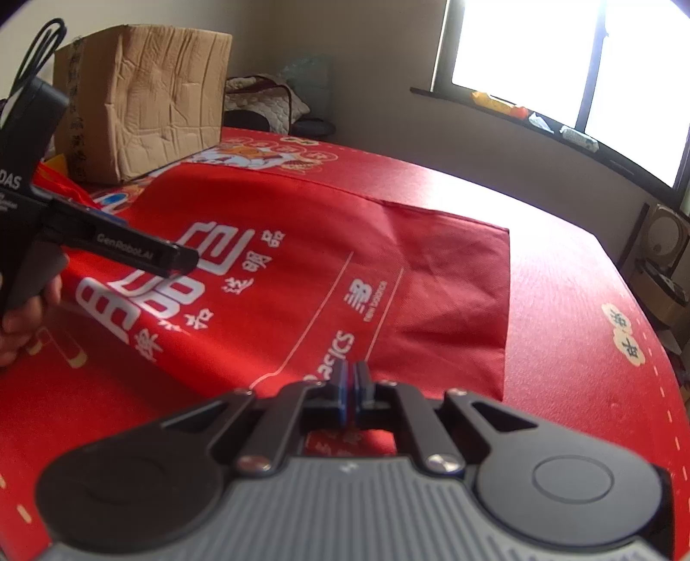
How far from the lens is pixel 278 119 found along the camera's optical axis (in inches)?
40.31

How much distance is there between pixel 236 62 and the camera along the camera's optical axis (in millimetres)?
1096

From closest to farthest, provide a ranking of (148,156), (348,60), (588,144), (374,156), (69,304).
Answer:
(69,304)
(148,156)
(374,156)
(588,144)
(348,60)

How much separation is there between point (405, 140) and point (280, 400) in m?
1.38

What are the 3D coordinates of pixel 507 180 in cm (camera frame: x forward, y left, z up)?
(116.9, -68.2, 48.4)

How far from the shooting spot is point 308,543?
0.120 feet

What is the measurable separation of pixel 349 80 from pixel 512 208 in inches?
42.06

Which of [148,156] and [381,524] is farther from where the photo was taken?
[148,156]

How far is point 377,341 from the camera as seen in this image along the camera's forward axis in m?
0.19

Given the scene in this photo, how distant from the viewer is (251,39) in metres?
1.08

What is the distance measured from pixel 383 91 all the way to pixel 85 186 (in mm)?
1220

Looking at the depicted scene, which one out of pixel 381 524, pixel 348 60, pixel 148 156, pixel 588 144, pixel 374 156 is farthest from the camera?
pixel 348 60

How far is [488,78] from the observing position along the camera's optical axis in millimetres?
1066

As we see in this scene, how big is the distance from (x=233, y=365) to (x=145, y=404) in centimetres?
5.3

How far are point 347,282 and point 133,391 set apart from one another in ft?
0.51

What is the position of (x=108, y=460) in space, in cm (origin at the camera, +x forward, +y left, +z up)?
(4.7, 5.0, -3.5)

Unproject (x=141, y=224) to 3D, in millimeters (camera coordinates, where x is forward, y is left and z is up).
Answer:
(261, 197, 69)

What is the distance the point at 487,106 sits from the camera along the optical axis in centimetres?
105.3

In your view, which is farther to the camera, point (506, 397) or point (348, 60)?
point (348, 60)

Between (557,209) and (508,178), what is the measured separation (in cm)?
26.2

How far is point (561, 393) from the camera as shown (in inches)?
7.07

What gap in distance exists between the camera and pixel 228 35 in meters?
0.41

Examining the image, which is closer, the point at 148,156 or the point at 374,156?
the point at 148,156
